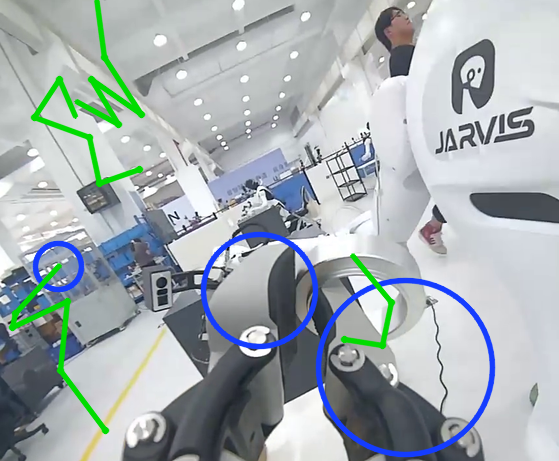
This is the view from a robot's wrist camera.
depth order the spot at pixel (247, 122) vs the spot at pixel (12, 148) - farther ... spot at pixel (247, 122)
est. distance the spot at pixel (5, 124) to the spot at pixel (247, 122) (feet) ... 16.0
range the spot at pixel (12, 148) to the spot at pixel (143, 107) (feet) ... 8.7
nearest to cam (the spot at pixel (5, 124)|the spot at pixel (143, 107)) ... spot at pixel (5, 124)
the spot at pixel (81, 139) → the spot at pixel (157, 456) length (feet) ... 22.0
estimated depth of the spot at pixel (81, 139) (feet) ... 18.5
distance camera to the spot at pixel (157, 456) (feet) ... 0.2
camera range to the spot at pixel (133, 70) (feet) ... 23.3
